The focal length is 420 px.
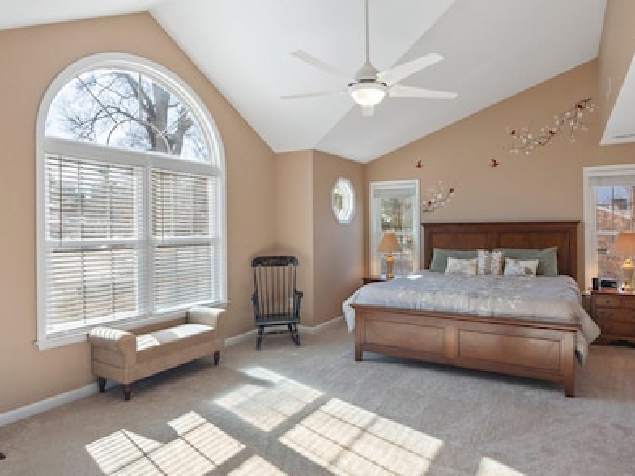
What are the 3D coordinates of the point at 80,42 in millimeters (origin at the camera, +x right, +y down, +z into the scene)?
(-1906, -1596, 3589)

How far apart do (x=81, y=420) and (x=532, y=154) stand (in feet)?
18.6

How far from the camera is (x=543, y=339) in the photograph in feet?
11.0

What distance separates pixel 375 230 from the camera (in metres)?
6.71

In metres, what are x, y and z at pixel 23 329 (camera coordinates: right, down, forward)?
(-2.13, 0.67, 3.32)

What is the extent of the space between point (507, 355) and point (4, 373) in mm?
3871

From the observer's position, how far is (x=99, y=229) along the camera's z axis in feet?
12.5

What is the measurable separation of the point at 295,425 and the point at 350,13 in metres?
3.22

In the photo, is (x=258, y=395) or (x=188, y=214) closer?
(x=258, y=395)

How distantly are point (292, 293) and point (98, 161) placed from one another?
9.14 ft

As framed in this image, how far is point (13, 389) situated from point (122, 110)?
7.85 ft

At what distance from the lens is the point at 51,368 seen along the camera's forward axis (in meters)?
3.48

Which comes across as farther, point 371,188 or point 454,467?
point 371,188

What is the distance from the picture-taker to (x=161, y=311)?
432 centimetres

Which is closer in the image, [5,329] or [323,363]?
[5,329]

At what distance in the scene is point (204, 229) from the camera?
15.8 feet

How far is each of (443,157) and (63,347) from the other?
505 cm

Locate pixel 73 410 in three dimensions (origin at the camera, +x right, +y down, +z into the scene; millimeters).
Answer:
(-1822, 1308, 3410)

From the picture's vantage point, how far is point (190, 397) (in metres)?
3.57

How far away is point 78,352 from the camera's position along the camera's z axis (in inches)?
143

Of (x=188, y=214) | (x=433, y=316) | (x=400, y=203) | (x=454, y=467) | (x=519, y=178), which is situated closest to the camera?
(x=454, y=467)

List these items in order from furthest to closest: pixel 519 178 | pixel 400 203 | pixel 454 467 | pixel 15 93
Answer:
pixel 400 203 → pixel 519 178 → pixel 15 93 → pixel 454 467

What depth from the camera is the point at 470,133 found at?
5827 millimetres
